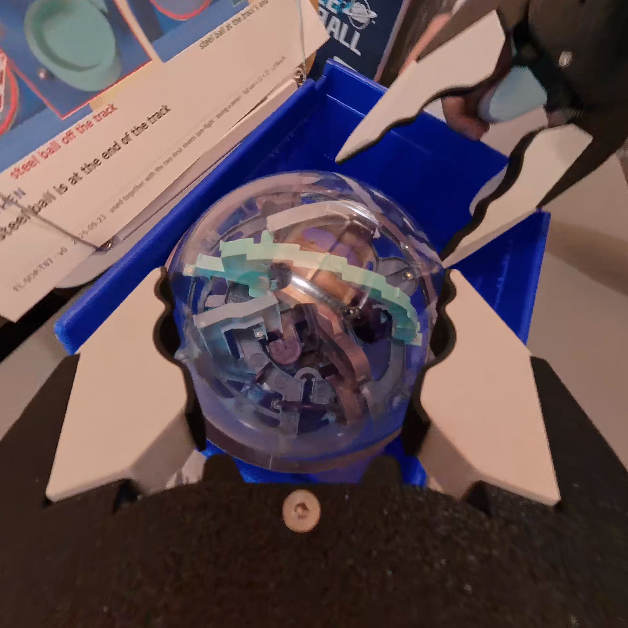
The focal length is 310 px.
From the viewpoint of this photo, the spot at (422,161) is 0.278 m away.
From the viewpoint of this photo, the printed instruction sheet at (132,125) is 0.150 m away.
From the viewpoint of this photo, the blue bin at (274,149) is 0.231 m away.
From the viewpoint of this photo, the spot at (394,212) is 0.149 m away.
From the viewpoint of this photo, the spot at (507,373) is 0.082 m away.
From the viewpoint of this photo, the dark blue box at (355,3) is 0.294 m away.
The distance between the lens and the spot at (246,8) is 0.185 m.
